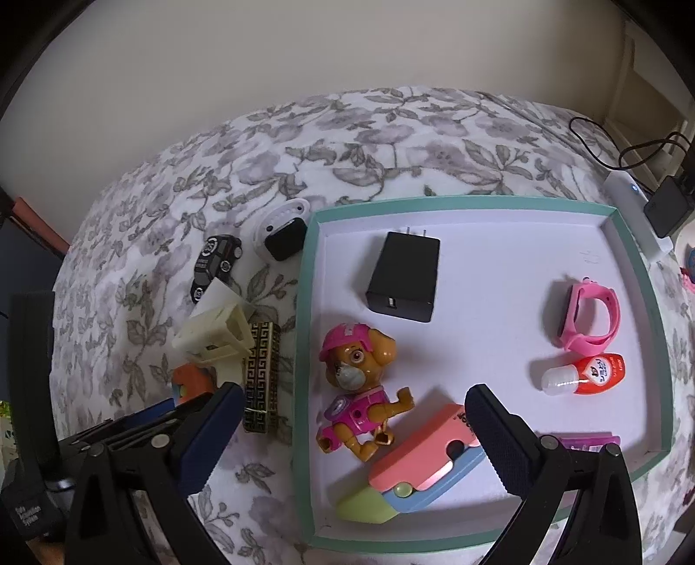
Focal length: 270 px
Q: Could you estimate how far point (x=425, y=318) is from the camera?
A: The camera is 16.7 cm from point (x=425, y=318).
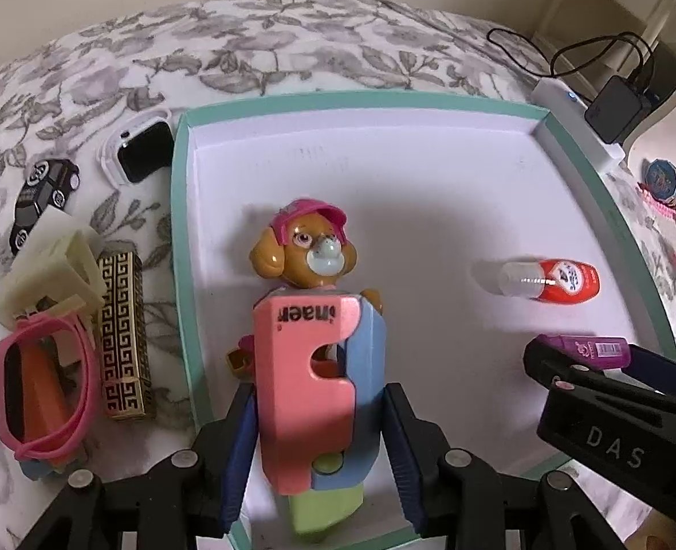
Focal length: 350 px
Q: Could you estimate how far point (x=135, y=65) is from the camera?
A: The camera is 24.2 cm from point (x=135, y=65).
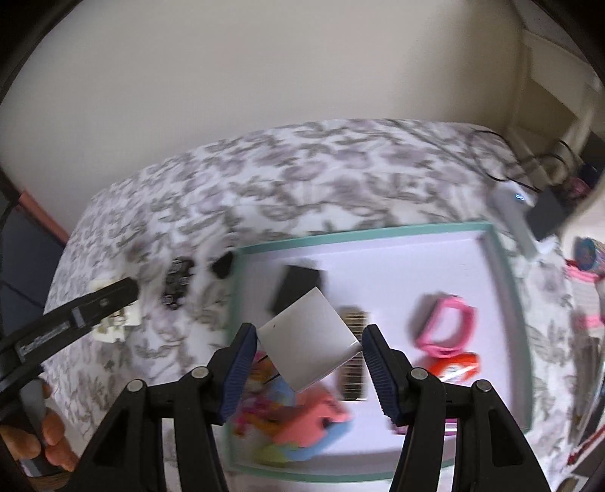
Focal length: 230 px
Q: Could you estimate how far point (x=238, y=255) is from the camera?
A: The camera is 24.4 cm from point (x=238, y=255).
